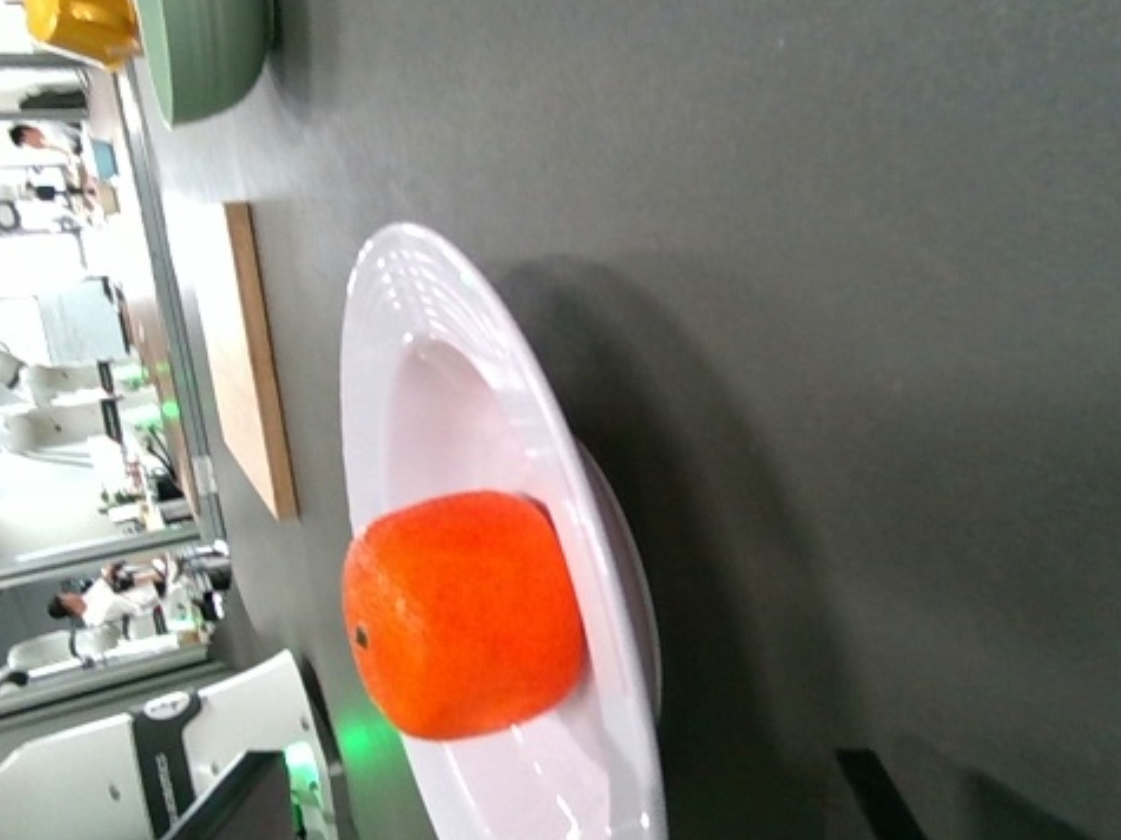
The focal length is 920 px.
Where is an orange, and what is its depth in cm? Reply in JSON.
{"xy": [461, 609], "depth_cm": 22.0}
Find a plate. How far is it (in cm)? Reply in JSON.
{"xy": [543, 808], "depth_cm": 26.7}
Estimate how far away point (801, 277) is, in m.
0.156
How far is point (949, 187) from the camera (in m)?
0.126
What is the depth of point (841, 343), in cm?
15.1
